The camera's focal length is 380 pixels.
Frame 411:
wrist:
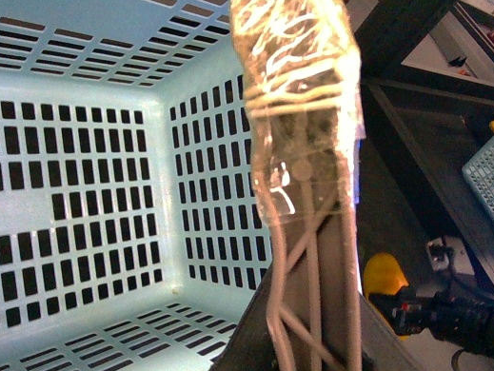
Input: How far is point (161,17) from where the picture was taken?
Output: Roughly 259 mm
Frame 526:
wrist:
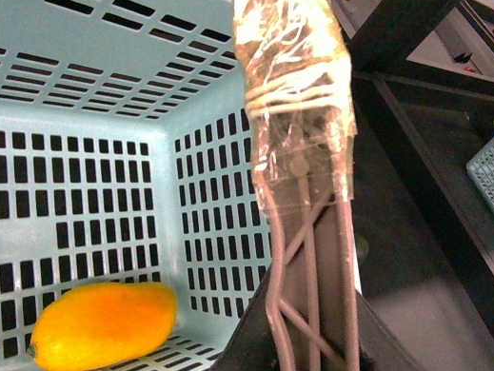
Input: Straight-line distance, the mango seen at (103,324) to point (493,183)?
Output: Roughly 1187 mm
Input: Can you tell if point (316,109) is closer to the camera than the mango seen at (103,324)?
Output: Yes
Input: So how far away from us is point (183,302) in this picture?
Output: Roughly 363 mm
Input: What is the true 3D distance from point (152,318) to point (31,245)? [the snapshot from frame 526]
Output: Roughly 110 mm
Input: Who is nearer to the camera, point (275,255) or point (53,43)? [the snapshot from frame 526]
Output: Point (275,255)
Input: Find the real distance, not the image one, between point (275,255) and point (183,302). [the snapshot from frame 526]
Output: Roughly 316 mm
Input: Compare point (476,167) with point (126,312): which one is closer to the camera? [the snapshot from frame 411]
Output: Point (126,312)
